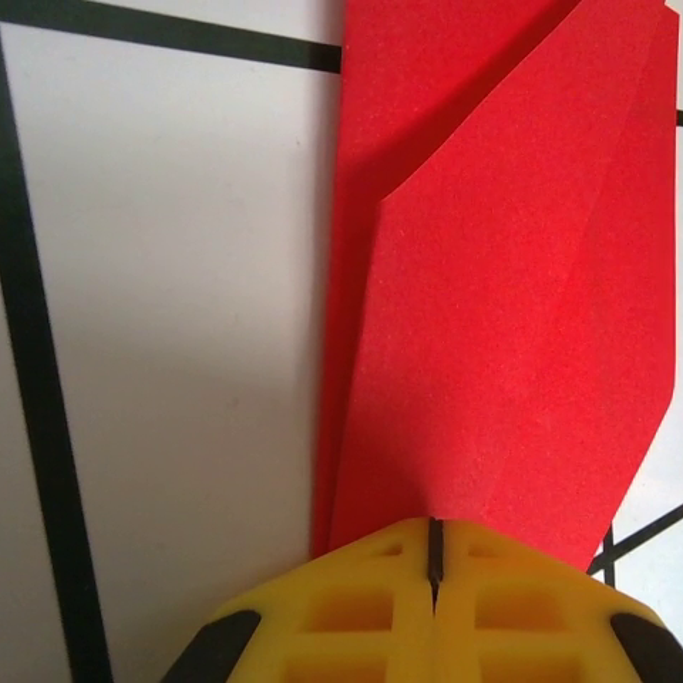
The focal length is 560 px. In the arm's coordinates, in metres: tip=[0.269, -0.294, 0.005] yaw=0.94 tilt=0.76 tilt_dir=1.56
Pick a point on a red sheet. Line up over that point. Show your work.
Red sheet: pixel (505, 404)
Going straight down, the gripper lands at: (422, 543)
Offset right in the image ≈ 0.013 m
Offset up in the image ≈ 0.023 m
Image right, in the arm's axes = (cos(yaw), sin(yaw)) = (cos(0.94), sin(0.94)) = (0.590, 0.808)
Image up, in the arm's axes = (-sin(yaw), cos(yaw)) = (-0.808, 0.590)
Move = offset right · image right + offset up · image up = 0.013 · (0.590, 0.808) + 0.023 · (-0.808, 0.590) = (-0.011, 0.024) m
Target = tip + move = (0.269, -0.294) + (-0.011, 0.024) = (0.258, -0.270) m
Length of the move = √((-0.011)² + 0.024²) = 0.026 m
Lined up already (within 0.02 m)? 0.026 ≥ 0.02, so no
